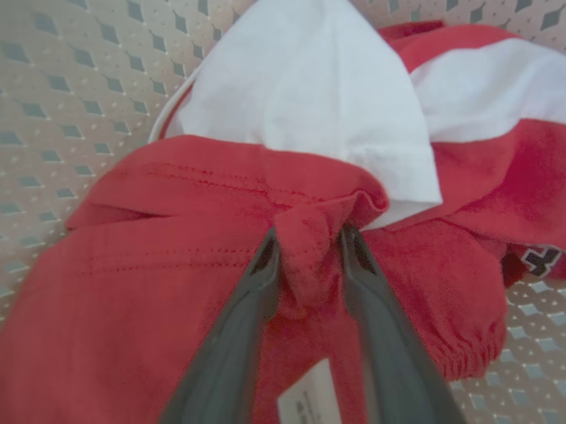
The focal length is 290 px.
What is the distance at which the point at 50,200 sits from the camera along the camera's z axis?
0.443ft

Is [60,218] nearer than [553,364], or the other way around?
[553,364]

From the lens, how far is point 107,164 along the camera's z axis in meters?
0.149

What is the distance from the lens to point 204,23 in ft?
0.458

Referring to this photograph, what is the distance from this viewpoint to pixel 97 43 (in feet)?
0.372

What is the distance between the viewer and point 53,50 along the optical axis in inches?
4.10

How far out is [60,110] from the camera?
0.118m

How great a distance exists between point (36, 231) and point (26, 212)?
0.46 inches

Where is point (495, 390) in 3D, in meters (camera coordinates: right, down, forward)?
(0.089, 0.075, 0.104)

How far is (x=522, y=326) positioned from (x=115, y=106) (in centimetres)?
20.4

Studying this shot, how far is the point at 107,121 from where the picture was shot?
0.445 ft

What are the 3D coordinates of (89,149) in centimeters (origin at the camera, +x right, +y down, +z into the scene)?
(-8.8, -2.8, 13.7)

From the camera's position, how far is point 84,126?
129 mm

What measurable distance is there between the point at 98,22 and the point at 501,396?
0.213m

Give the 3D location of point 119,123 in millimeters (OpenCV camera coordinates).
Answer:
(-76, -42, 141)

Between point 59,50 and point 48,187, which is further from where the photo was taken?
point 48,187

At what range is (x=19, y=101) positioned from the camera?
10.5cm

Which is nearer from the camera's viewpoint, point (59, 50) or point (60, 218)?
point (59, 50)

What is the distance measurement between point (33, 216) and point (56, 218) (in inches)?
0.40

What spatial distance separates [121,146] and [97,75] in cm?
3.7

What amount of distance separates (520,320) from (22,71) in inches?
8.45
